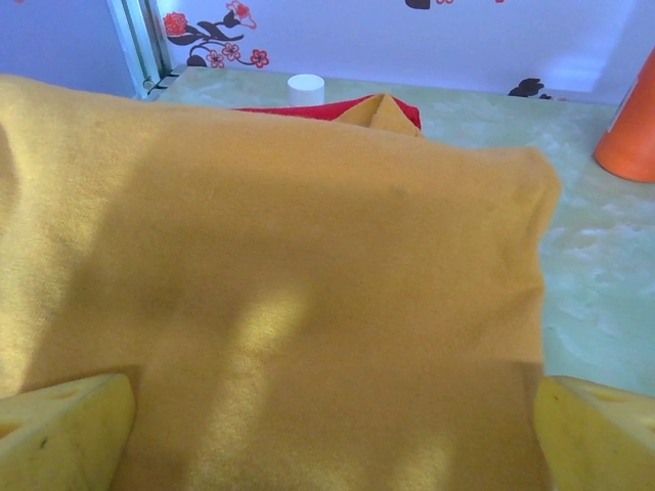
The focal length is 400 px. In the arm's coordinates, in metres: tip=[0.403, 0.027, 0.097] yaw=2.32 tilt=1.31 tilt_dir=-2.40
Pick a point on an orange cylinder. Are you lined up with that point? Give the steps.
Orange cylinder: at (624, 152)
Going straight down, the gripper lands at: (331, 381)
Error right in the image ≈ 0.209 m
Error up in the image ≈ 0.206 m
Image right, in the arm's axes = (cos(yaw), sin(yaw)) = (cos(2.32), sin(2.32)) = (-0.681, 0.732)
Image up, in the arm's axes = (-sin(yaw), cos(yaw)) = (-0.732, -0.681)
Move = error right × image right + error up × image up = 0.209 × (-0.681, 0.732) + 0.206 × (-0.732, -0.681) = (-0.293, 0.013) m
New position = tip + move = (0.403, 0.027) + (-0.293, 0.013) = (0.110, 0.040) m
Length of the move = √((-0.293)² + 0.013²) = 0.293 m
Lined up (within 0.02 m)? 0.293 ≥ 0.02, so no
